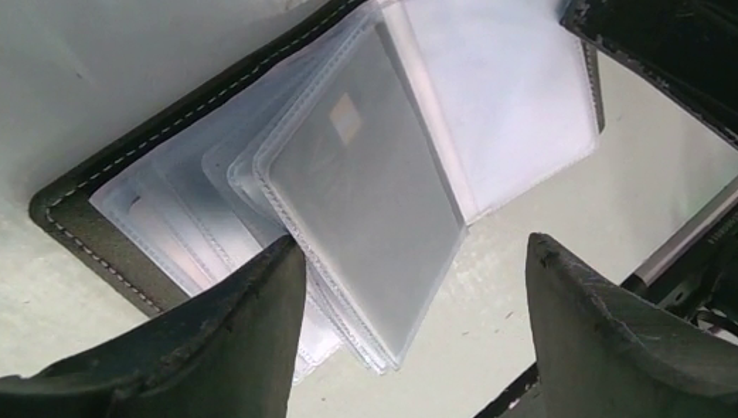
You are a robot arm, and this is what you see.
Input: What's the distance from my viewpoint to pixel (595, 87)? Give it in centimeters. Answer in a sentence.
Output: The z-distance from the camera to pixel (595, 87) is 20.6 cm.
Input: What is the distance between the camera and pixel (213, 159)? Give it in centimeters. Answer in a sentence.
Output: From where the picture was taken, pixel (213, 159) is about 14.8 cm away.
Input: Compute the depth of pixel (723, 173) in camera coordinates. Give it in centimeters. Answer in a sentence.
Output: Along the camera's viewing axis, pixel (723, 173) is 31.2 cm out.
